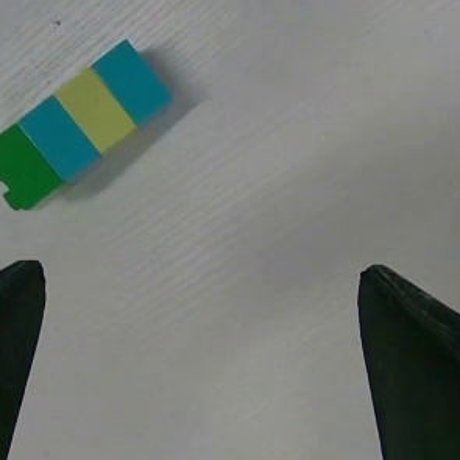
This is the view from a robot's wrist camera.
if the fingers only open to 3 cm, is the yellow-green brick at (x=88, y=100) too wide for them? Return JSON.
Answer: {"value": false}
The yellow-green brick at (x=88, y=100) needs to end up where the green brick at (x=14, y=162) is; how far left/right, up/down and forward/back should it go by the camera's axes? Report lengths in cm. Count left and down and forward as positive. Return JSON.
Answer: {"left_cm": 2.9, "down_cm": 2.6, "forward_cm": -0.2}
